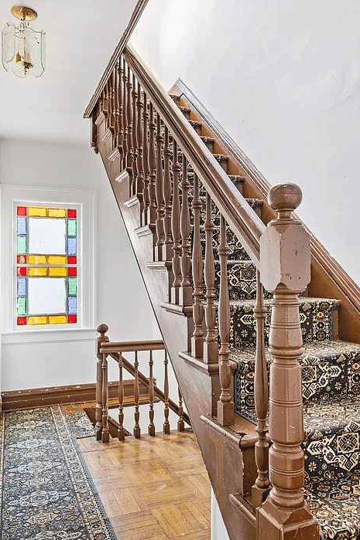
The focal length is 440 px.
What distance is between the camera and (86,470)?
313 centimetres

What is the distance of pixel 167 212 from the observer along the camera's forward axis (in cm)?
222

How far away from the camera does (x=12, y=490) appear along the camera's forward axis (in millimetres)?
2854

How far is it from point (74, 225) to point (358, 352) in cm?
376

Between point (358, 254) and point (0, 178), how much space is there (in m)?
3.73

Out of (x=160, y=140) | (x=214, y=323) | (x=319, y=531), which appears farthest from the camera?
(x=160, y=140)

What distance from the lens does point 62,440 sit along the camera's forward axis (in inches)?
147

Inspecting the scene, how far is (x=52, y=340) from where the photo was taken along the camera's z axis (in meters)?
4.79

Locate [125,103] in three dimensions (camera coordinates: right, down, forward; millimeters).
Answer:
(-362, -1100, 2959)

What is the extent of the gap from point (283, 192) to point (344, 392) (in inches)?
45.7

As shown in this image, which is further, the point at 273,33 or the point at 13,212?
the point at 13,212

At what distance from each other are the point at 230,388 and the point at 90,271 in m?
3.62

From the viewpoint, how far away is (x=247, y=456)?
1.43 meters

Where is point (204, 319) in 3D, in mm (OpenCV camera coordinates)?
(101, 208, 1859)

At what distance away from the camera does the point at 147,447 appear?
3.52 meters

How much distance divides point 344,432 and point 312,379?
298mm

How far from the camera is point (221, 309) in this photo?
1601 millimetres

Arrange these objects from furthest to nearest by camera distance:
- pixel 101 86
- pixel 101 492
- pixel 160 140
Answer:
1. pixel 101 86
2. pixel 101 492
3. pixel 160 140

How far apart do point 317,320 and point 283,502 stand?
4.04 ft

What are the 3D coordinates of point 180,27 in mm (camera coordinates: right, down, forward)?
(7, -2397, 4459)

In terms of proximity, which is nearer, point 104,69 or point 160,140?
point 160,140

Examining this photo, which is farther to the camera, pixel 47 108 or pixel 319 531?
pixel 47 108

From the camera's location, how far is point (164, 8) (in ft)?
15.8
